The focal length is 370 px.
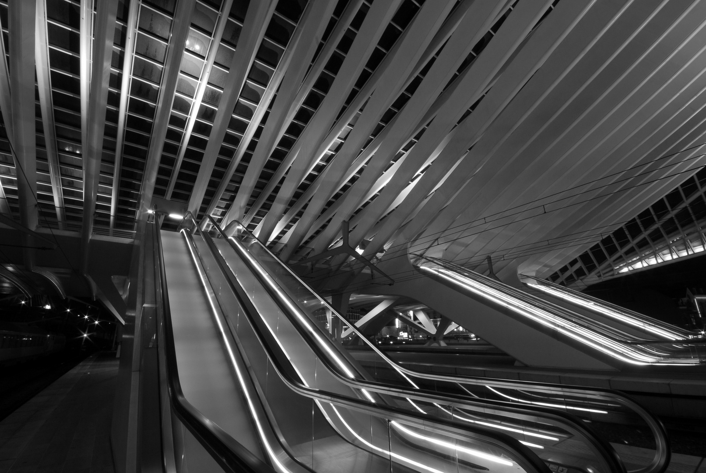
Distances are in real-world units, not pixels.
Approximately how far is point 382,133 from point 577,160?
6.11m

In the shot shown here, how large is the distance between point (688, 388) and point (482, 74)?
23.3 ft

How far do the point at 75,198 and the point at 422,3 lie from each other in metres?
17.8

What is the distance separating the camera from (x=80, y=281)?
71.8 ft

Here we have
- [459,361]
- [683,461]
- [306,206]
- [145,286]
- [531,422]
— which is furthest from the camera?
[306,206]

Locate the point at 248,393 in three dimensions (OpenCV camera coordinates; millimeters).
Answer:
(-1178, 1762, 4156)

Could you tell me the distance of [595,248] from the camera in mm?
26375

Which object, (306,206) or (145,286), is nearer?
(145,286)

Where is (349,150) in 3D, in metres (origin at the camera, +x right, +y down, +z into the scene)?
(-0.10, -2.59, 11.07)

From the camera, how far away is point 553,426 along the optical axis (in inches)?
96.3

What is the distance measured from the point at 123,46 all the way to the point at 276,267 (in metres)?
7.65

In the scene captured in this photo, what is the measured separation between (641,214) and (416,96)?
20.0 metres

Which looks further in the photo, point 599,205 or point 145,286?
point 599,205

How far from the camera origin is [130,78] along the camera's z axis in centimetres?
1077

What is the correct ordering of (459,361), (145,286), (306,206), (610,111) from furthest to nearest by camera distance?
(306,206) > (459,361) > (610,111) > (145,286)

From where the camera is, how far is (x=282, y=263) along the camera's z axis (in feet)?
26.7

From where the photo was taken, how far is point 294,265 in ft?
58.9

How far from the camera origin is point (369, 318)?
26031 millimetres

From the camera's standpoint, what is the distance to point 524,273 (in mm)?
18438

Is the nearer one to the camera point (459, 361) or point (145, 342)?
point (145, 342)

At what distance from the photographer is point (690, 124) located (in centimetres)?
1166

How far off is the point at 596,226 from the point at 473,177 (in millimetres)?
7757

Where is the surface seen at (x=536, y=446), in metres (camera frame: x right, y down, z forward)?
(1.38, 1.58, 2.77)
